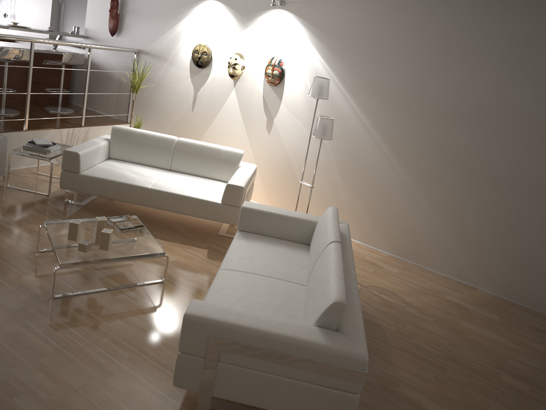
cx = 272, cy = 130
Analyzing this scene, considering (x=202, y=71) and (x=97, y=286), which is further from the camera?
(x=202, y=71)

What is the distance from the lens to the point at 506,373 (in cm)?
319

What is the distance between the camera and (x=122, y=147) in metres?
5.01

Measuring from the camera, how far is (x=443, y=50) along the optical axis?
4.43 meters

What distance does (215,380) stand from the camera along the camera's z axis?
2.25 metres

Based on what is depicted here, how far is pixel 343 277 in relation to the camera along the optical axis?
2.52 m

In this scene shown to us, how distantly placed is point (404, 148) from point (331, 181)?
0.89 m

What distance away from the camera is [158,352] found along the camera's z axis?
2.77m

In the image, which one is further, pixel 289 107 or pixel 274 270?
pixel 289 107

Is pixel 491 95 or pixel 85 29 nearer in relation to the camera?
pixel 491 95

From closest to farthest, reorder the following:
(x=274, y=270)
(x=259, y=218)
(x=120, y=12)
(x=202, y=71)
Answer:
(x=274, y=270) < (x=259, y=218) < (x=202, y=71) < (x=120, y=12)

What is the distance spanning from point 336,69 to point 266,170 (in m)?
1.44

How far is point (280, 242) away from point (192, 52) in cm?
313

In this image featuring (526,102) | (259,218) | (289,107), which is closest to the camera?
(259,218)

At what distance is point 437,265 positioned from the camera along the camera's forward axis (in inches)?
181

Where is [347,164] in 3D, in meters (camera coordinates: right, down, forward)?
(0.80, 0.36, 5.00)

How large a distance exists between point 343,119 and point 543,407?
293cm

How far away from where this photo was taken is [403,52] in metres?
4.62

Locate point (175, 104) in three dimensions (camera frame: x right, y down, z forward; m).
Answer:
(-1.29, -0.34, 6.18)

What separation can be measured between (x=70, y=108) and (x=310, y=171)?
3.89m

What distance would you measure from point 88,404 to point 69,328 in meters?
0.64

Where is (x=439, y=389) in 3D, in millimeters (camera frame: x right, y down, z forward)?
(1031, 1607, 2898)

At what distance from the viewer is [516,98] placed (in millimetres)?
4142
